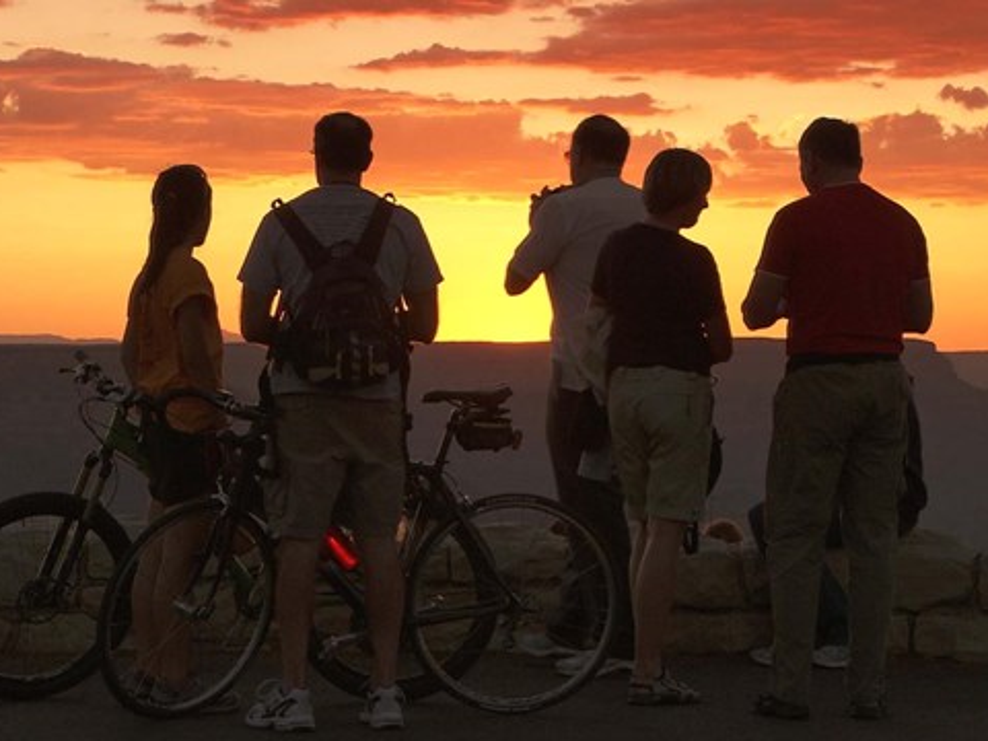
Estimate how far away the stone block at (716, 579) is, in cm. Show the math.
Edges: (675, 594), (748, 594)
True size ≈ 28.6 cm
Size in the image = 748 - 675 = 73 px
Focal length ≈ 2280 px
Distance from the camera = focal length × true size / size in the image = 2280 × 28.6 / 73 = 893.3 cm
